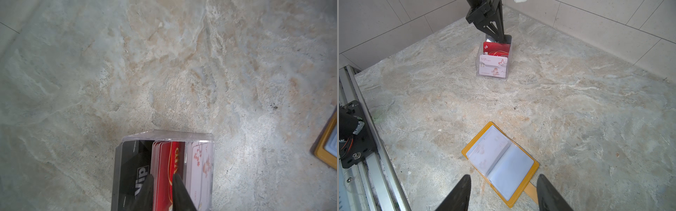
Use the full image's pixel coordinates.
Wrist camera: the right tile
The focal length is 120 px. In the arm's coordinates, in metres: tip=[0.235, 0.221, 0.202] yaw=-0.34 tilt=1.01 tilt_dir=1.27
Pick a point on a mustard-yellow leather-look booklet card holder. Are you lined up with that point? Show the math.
Mustard-yellow leather-look booklet card holder: at (478, 137)
Spot straight below the gripper: (504, 186)
Offset right in the picture: about -0.066 m
Offset up in the picture: about 0.103 m
Picture right, in the arm's axes = (cos(yaw), sin(yaw)) = (cos(-0.34), sin(-0.34)) = (0.943, -0.333)
Picture up, in the arm's axes = (-sin(yaw), cos(yaw)) = (0.333, 0.943)
Move = offset right * picture right + offset up * picture up = -0.066 * (0.943, -0.333) + 0.103 * (0.333, 0.943) = (-0.028, 0.119) m
Target = tip + move = (0.235, 0.221) + (-0.028, 0.119) = (0.207, 0.340) m
Length of the move = sqrt((-0.028)^2 + 0.119^2) = 0.122 m
Lined up (within 0.02 m)? 0.122 >= 0.02, so no
